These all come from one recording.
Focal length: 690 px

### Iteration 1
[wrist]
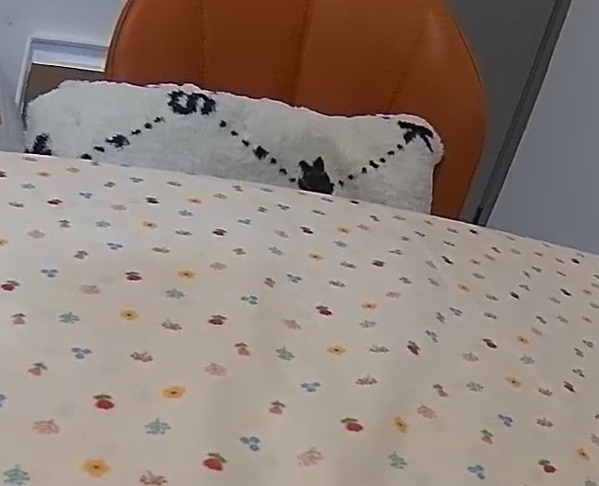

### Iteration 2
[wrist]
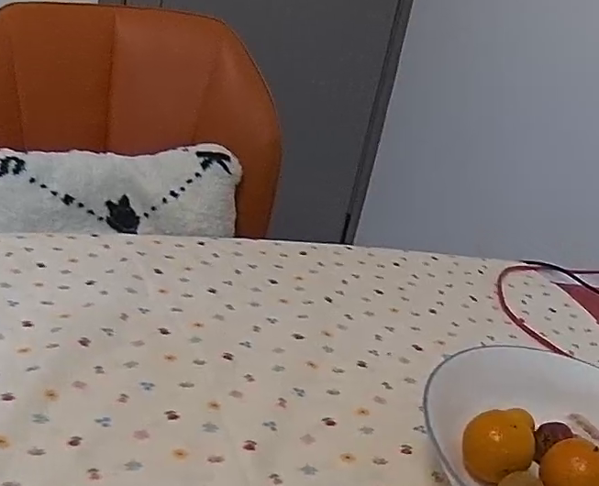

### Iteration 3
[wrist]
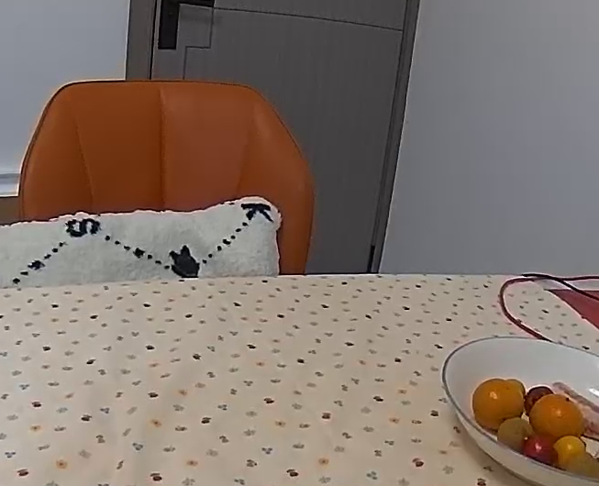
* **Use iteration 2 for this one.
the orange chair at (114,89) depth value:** 37.4 inches
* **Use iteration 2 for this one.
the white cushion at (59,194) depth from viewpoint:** 31.5 inches
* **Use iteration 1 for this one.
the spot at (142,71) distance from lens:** 28.3 inches
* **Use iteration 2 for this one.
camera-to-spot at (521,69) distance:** 58.9 inches
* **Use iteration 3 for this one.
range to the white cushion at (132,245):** 38.5 inches
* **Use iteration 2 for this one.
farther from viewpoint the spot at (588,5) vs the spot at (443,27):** The spot at (443,27)
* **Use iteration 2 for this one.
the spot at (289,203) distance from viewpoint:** 84.8 inches
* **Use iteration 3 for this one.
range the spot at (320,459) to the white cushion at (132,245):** 24.0 inches
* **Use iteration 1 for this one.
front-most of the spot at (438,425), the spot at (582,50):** The spot at (438,425)
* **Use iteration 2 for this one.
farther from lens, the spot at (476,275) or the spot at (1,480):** The spot at (476,275)
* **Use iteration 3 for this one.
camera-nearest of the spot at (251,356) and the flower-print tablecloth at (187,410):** The flower-print tablecloth at (187,410)
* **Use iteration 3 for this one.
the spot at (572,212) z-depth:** 57.6 inches
